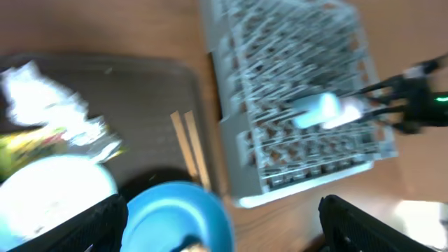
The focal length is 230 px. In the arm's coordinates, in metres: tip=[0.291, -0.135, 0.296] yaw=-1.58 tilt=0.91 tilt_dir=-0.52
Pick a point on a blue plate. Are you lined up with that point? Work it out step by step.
Blue plate: at (178, 218)
Spot straight below the gripper: (117, 198)
Gap right in the image ≈ 0.096 m
Gap up in the image ≈ -0.029 m
Image right, in the arm's axes = (cos(yaw), sin(yaw)) = (cos(-1.58), sin(-1.58)) = (-0.009, -1.000)
Image up, in the arm's axes = (-sin(yaw), cos(yaw)) = (1.000, -0.009)
Move = gap right × image right + gap up × image up = 0.096 × (-0.009, -1.000) + (-0.029) × (1.000, -0.009) = (-0.030, -0.096) m
New position = tip + move = (0.291, -0.135) + (-0.030, -0.096) = (0.261, -0.231) m
Distance to move = √((-0.030)² + (-0.096)²) = 0.101 m
Lined up (within 0.02 m)? 0.101 ≥ 0.02, so no
